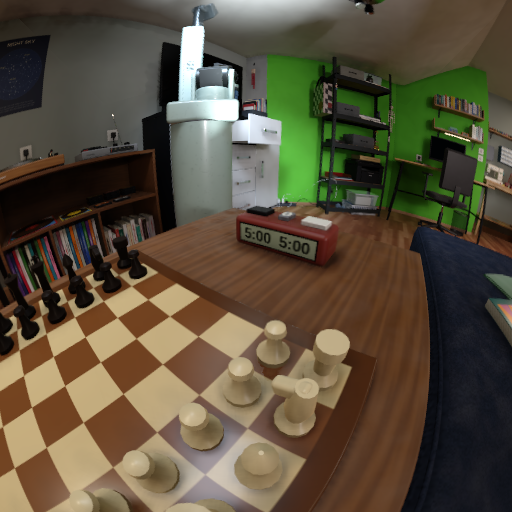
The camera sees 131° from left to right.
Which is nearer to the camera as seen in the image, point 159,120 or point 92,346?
point 92,346

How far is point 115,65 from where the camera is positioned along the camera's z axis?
955 mm

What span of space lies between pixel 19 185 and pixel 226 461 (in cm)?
164.1

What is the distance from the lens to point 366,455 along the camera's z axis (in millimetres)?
91

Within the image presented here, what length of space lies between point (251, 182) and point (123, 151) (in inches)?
47.61

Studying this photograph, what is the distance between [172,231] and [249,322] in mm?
312

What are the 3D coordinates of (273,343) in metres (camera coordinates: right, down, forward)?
(0.012, 0.061, 0.148)

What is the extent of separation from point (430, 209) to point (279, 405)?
3.43 metres

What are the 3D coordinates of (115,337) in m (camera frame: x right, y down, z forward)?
(-0.126, 0.073, 0.164)

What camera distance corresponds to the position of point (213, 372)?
0.14m

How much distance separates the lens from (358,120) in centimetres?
190.5

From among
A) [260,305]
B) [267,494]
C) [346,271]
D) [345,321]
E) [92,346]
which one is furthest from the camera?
[346,271]

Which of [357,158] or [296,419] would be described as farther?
[357,158]

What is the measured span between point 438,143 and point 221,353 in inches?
128.47

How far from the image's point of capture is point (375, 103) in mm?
2068

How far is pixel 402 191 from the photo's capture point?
8.280 feet

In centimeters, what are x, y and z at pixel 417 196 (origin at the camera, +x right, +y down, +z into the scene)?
(225.8, -83.2, 247.5)

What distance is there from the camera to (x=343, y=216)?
2.34 m

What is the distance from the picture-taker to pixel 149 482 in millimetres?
61

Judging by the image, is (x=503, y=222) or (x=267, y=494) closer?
(x=267, y=494)

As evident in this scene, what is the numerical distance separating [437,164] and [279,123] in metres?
2.31

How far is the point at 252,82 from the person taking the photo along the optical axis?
79.80 inches

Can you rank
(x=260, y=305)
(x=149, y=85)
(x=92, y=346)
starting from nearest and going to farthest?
(x=92, y=346), (x=260, y=305), (x=149, y=85)
